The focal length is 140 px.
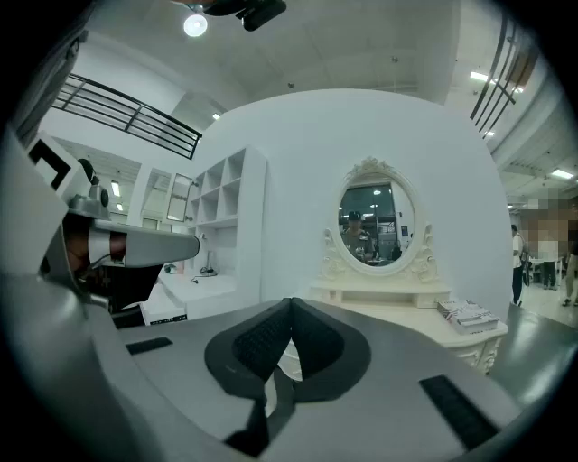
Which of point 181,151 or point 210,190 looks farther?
point 181,151

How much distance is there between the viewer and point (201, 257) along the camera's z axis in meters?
1.264

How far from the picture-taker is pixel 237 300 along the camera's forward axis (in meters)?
0.850

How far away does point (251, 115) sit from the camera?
1548 mm

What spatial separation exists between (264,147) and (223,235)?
1.008 meters

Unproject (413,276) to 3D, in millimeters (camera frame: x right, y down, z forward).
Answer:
(643, 240, 555)

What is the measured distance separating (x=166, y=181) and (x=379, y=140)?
6.872ft

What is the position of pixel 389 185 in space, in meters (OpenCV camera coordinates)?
(0.603, -0.278, 0.705)

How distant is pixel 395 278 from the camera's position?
60.2cm

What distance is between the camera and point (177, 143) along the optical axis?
7.791ft

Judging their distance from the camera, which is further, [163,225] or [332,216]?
[163,225]

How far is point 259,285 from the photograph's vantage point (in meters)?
1.044

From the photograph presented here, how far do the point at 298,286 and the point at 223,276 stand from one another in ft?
2.627

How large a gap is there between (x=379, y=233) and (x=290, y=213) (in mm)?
614

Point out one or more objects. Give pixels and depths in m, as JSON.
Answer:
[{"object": "dressing table", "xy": [406, 315], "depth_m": 0.429}]

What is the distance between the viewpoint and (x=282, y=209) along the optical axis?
1.046m

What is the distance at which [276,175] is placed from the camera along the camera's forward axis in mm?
1124

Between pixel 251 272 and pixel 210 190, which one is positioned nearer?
pixel 251 272
